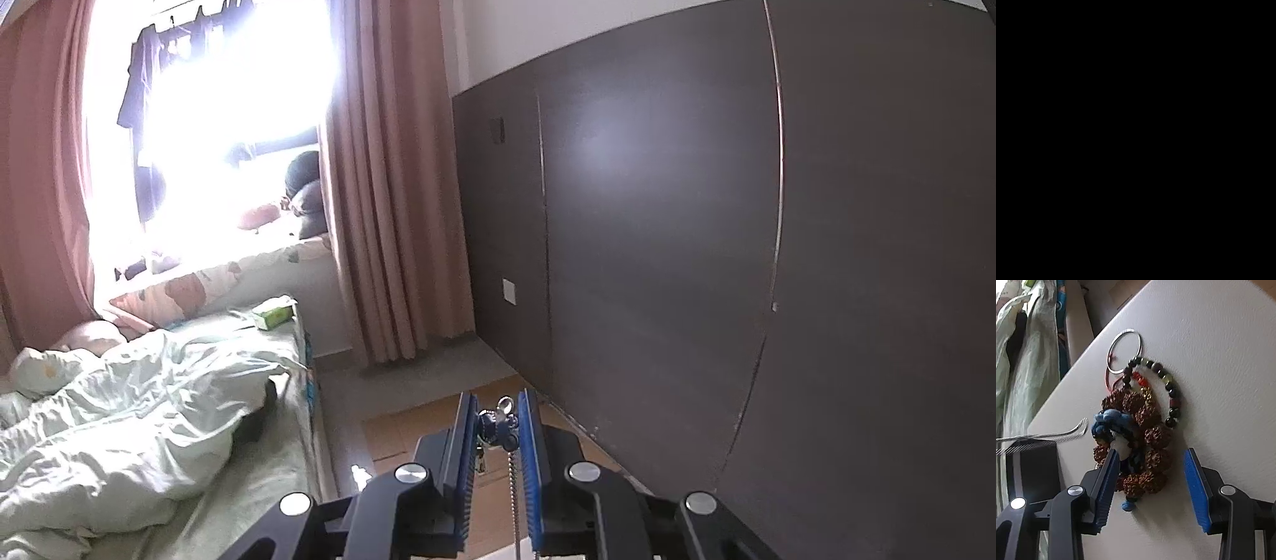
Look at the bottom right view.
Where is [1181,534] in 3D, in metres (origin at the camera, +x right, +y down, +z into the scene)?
(0.035, 0.094, 0.138)

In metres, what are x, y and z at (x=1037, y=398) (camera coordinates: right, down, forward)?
(-0.262, -0.053, 0.475)

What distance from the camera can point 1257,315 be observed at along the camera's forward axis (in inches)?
4.39

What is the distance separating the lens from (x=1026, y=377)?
51.1cm

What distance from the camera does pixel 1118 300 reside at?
39.65 inches

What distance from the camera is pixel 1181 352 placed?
15.8cm

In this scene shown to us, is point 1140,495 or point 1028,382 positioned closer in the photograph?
point 1140,495

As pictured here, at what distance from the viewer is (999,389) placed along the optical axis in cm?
62.0

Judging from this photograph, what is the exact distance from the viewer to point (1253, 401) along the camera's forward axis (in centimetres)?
11.4

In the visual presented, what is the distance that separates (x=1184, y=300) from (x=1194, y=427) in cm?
12.0

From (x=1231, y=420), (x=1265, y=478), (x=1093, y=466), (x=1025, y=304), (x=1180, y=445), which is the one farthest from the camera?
(x=1025, y=304)

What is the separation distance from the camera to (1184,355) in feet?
0.51

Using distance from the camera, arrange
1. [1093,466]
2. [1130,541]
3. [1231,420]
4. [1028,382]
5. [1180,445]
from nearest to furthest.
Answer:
1. [1231,420]
2. [1180,445]
3. [1130,541]
4. [1093,466]
5. [1028,382]

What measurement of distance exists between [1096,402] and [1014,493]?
0.790 ft

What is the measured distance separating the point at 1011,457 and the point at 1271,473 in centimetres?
38.1

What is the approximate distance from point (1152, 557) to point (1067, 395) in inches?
9.52

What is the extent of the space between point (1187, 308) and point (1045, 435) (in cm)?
29.2

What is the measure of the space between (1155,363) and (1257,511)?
0.14 meters

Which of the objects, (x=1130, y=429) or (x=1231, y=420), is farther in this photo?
(x=1130, y=429)

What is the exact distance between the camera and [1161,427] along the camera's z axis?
0.14 metres

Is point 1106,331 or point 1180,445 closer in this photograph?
point 1180,445

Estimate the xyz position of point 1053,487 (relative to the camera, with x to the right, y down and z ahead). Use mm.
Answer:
(-122, 101, 260)

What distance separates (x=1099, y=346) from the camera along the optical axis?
242 mm
